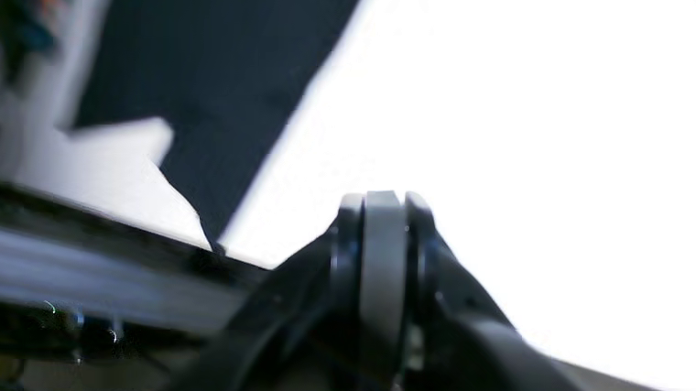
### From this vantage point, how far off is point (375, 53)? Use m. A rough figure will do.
0.41 metres

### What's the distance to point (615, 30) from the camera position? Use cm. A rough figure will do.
25 centimetres

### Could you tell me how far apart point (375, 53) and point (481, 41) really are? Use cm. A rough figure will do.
11 centimetres

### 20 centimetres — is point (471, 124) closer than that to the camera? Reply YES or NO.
NO

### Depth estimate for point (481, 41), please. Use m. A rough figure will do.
0.32 metres

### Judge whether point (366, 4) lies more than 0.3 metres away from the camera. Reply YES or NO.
YES

